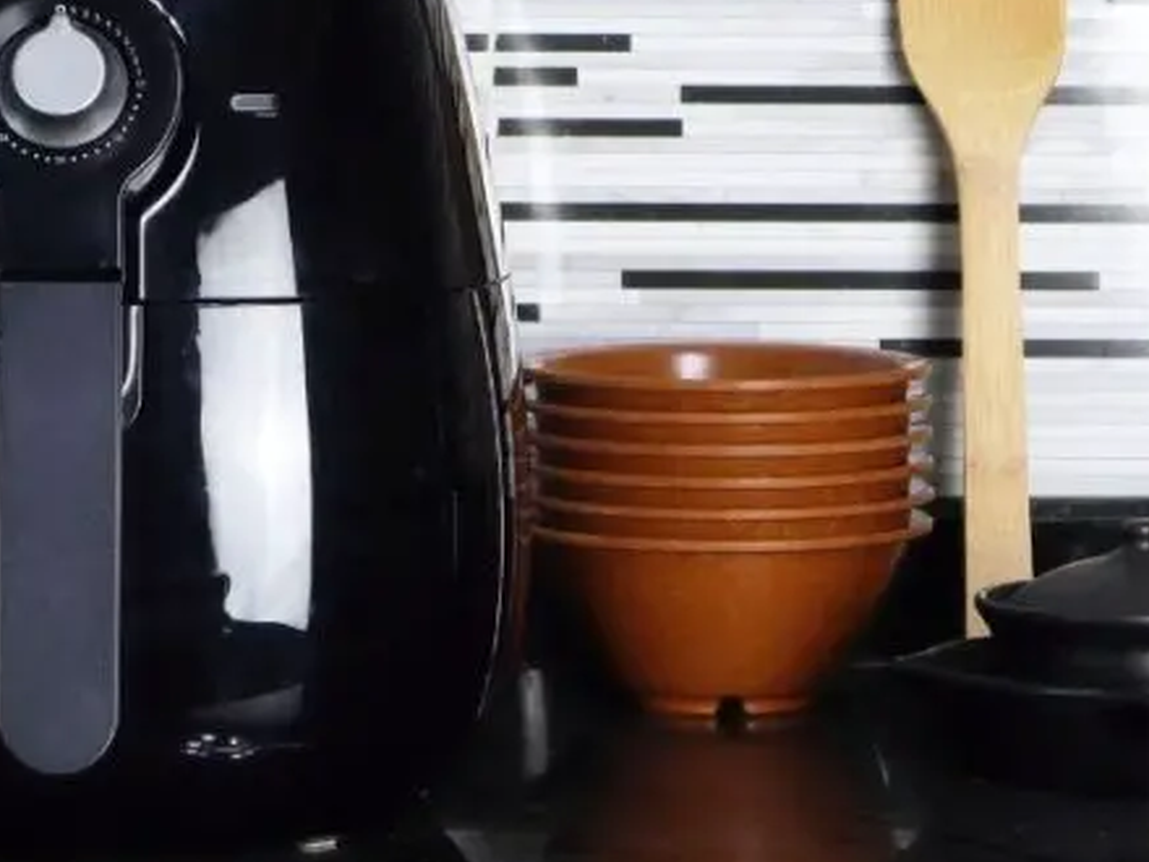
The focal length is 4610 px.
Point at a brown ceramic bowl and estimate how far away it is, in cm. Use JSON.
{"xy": [724, 615], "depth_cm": 154.1}
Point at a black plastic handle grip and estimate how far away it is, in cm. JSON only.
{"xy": [58, 521], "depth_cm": 130.6}
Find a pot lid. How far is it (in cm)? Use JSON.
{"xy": [1147, 589], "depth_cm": 145.8}
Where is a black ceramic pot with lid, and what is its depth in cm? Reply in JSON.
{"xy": [1147, 683], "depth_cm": 144.2}
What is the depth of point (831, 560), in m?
1.538
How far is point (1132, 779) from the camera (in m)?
1.442
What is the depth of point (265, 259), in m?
1.332
